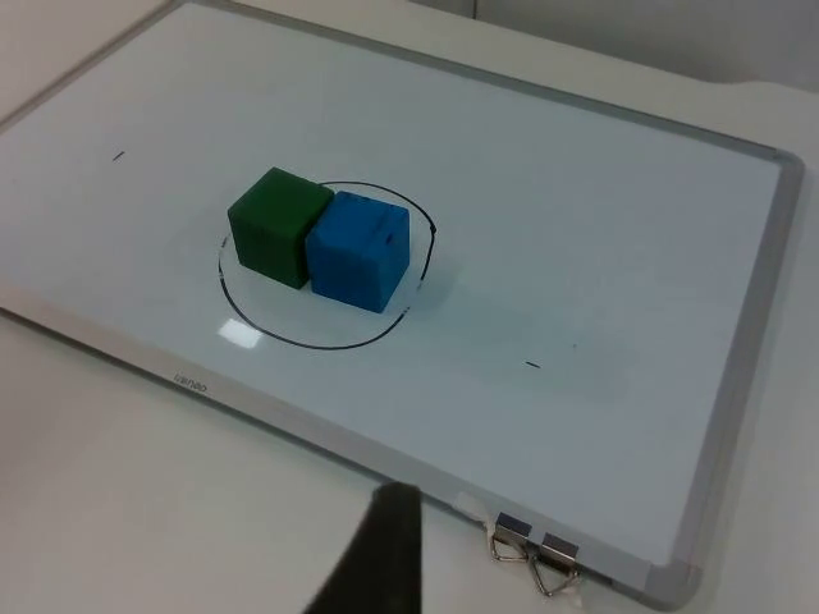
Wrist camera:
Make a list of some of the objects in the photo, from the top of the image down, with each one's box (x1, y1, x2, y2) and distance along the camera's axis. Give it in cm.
whiteboard: [0, 4, 797, 592]; 47.9 cm
green cube: [228, 168, 334, 289]; 47.8 cm
blue cube: [305, 192, 410, 313]; 46.2 cm

